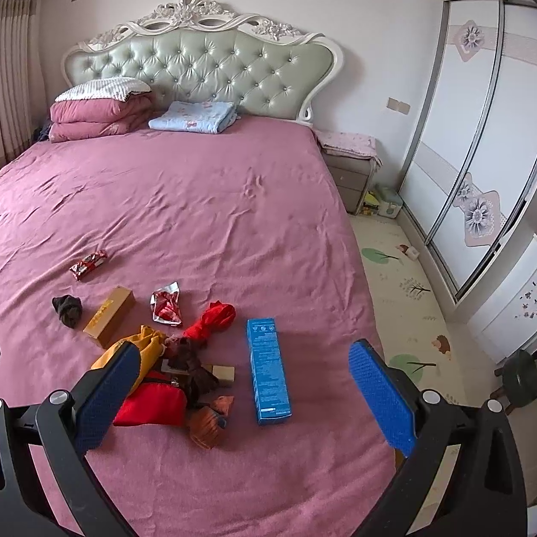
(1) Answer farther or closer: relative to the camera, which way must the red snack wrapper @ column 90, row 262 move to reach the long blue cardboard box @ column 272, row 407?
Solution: Closer.
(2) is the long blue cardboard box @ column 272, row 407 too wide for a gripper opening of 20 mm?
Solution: Yes.
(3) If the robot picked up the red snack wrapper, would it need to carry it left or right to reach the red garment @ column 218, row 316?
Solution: Right.
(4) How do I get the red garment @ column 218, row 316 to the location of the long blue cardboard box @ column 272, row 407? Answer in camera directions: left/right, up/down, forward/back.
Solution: Right 85 mm, down 112 mm, back 119 mm.
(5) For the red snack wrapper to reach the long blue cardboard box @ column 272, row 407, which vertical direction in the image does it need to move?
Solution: Down.
